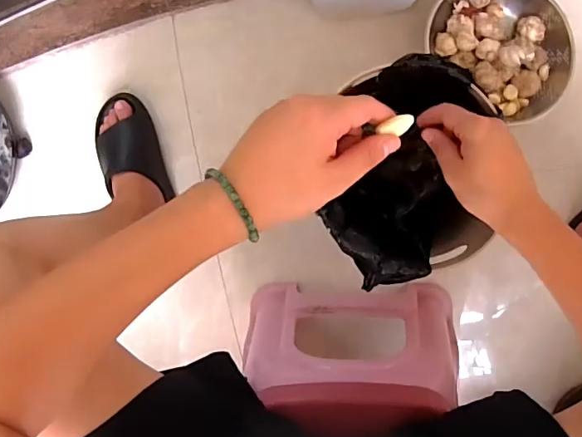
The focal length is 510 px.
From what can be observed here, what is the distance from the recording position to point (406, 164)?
80.7 cm

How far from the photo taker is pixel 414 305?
75.8 centimetres

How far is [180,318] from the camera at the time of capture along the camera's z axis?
35.49 inches

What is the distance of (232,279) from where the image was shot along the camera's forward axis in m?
0.874

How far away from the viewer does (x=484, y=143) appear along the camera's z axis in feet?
1.327

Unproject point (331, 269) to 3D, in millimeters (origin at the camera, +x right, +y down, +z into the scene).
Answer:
(68, 86, 854)

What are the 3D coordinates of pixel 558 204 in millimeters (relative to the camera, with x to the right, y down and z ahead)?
(419, -25, 725)

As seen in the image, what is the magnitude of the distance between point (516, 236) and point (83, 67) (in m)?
0.782

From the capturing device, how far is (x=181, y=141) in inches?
33.38

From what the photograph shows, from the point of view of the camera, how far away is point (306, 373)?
0.608m

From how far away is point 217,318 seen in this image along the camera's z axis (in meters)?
0.883

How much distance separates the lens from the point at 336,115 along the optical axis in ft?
1.094

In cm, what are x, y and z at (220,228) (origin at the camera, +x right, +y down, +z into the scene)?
(-4.5, 0.7, 32.6)

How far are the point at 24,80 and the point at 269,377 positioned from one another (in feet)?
2.349
